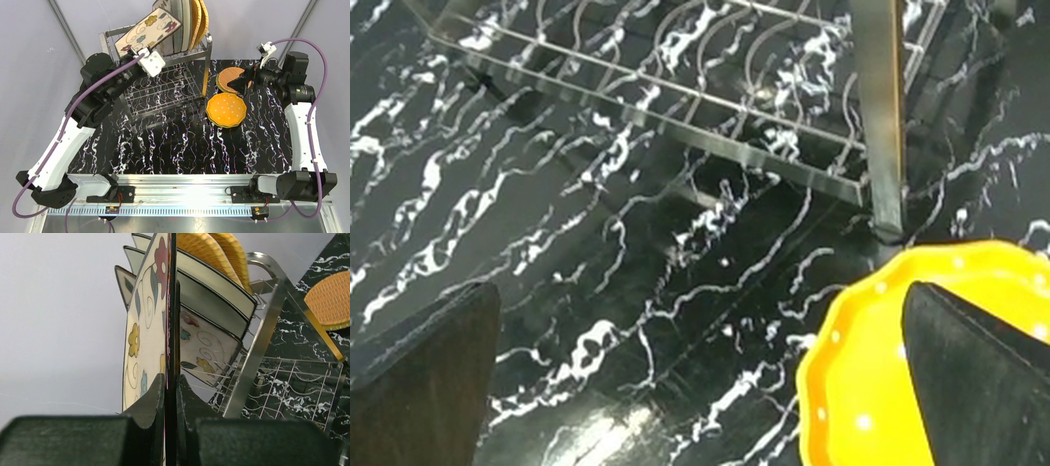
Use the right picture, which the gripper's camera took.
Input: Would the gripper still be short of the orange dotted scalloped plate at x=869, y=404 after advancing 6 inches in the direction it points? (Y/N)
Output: N
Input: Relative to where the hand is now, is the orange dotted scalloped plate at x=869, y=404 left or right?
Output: right
